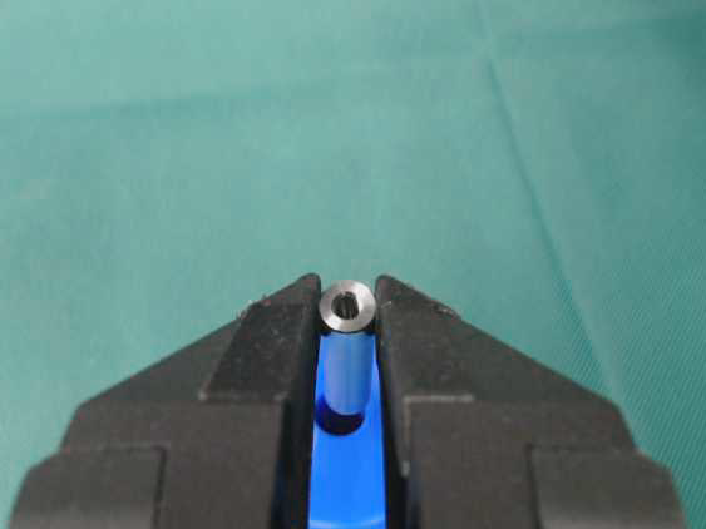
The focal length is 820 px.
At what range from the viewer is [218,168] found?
31.2 centimetres

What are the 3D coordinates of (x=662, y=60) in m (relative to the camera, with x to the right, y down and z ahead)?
(0.126, -0.083, 0.333)

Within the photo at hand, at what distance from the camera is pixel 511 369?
106mm

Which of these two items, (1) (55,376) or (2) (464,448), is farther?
(1) (55,376)

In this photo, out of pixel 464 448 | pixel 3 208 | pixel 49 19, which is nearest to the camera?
pixel 464 448

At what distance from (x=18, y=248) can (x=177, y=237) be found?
2.30 inches

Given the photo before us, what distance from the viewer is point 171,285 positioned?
0.936 ft

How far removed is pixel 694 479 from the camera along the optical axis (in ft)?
0.80

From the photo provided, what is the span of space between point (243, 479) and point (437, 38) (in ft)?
0.95

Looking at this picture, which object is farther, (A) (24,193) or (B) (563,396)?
(A) (24,193)

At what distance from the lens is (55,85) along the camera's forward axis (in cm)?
33.8

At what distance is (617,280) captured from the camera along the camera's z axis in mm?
280

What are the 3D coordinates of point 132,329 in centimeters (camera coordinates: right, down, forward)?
(-7.5, 2.2, 27.7)

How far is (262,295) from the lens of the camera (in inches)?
11.11

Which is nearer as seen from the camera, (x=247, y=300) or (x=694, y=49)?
(x=247, y=300)

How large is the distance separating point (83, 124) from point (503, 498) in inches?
11.30

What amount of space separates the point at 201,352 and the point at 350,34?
0.26m

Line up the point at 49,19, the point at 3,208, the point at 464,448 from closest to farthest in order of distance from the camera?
the point at 464,448 < the point at 3,208 < the point at 49,19

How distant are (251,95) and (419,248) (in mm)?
100

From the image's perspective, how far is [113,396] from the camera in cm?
9.5

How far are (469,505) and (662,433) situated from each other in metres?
0.19

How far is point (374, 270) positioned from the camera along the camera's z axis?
11.25 inches

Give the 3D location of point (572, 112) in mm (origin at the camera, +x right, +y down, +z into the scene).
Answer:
(86, -60, 320)
